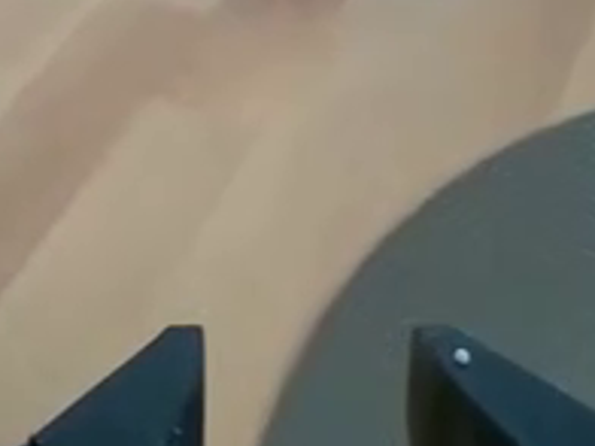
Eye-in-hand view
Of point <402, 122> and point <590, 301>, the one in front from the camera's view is point <590, 301>.
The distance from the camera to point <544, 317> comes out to 30.9 cm.
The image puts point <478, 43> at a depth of 38.5 cm.
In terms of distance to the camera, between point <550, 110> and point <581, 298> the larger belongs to point <550, 110>.
